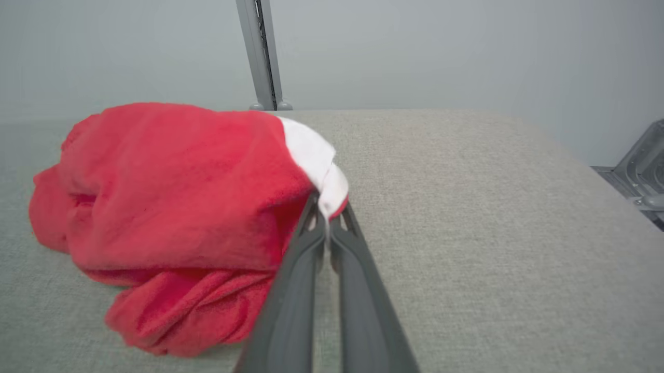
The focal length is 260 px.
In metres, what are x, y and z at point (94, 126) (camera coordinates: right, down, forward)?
(-0.140, -0.034, 0.145)

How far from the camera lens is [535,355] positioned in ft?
0.414

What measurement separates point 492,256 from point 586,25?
2.099ft

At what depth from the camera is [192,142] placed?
4.65 inches

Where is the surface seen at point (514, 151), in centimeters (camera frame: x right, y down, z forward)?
(19.2, -3.4, 26.2)

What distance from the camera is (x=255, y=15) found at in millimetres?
518

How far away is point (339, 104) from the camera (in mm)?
626

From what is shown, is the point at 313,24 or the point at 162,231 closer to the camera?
the point at 162,231

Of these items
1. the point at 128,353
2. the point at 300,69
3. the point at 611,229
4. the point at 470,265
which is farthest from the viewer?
the point at 300,69

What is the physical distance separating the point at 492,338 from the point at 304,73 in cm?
57.9

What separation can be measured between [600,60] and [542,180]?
56.3cm

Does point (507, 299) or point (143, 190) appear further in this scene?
point (507, 299)

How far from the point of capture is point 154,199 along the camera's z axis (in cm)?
10.9

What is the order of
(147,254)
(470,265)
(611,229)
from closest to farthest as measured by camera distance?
(147,254) < (470,265) < (611,229)

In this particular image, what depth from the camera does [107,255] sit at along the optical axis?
108 mm

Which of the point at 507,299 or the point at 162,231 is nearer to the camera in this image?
the point at 162,231

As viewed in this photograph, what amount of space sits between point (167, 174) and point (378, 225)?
0.136m

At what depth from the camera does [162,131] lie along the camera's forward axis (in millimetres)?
127

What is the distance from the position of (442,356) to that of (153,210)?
0.511ft

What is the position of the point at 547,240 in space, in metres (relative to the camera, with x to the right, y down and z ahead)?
(0.156, 0.041, 0.177)

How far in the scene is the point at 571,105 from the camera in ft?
1.948

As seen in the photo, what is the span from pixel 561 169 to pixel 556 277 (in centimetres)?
14.1

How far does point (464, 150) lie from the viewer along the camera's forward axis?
259mm
